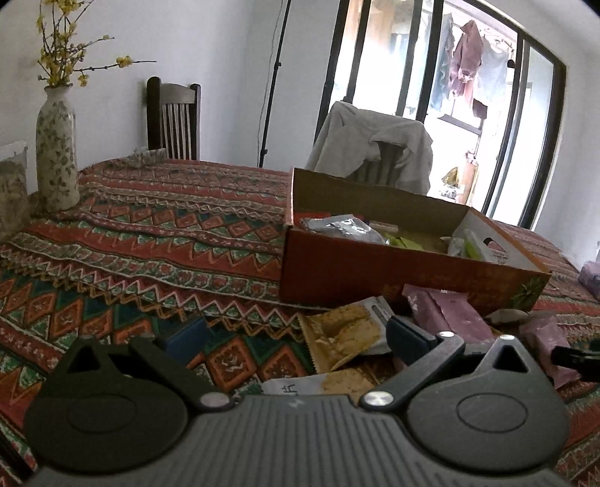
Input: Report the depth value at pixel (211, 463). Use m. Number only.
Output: 0.038
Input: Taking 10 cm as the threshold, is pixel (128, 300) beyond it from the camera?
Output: yes
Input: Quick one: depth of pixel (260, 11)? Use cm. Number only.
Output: 137.5
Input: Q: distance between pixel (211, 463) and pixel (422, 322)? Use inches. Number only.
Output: 7.9
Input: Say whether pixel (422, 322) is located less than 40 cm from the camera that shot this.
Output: yes
